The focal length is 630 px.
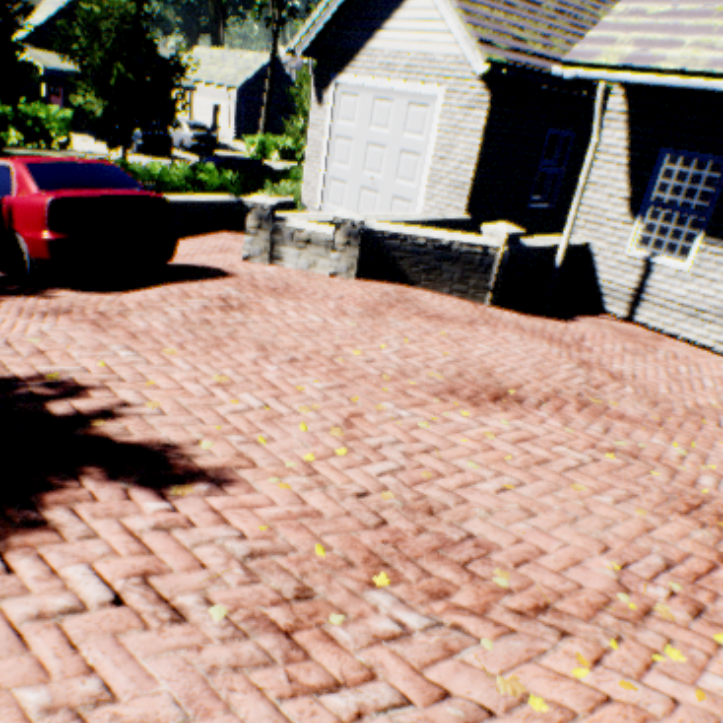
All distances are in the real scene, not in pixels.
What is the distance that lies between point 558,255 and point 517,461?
5893 millimetres

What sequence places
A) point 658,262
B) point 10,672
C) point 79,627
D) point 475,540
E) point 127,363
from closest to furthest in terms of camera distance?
point 10,672, point 79,627, point 475,540, point 127,363, point 658,262

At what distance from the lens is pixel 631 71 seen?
29.9 feet

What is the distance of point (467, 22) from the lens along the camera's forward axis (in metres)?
11.7

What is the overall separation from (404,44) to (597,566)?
12.1 m

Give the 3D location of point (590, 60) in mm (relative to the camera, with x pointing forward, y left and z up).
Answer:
(9491, -3158, 4149)

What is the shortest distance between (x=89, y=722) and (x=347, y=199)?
14.0m

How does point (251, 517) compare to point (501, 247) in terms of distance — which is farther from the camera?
point (501, 247)

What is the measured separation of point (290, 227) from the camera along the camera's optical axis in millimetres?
9506

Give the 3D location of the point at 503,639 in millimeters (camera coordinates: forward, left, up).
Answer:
(3300, -759, -1500)

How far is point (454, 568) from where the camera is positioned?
12.4 ft

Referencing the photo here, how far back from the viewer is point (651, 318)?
10.5 meters

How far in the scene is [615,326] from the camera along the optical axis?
10.4 meters

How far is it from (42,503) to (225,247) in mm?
8824

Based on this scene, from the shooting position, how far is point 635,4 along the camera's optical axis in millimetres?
9948

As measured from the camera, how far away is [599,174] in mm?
10830

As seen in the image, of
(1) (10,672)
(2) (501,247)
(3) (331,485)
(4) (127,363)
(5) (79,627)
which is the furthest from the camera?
(2) (501,247)

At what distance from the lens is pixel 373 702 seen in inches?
109

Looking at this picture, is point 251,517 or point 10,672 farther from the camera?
point 251,517

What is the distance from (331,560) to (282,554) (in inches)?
11.6

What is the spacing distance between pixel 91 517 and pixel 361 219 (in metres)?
6.52

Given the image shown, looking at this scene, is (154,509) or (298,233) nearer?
(154,509)

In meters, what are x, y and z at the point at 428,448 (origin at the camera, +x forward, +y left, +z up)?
(5.12, -0.53, -0.72)
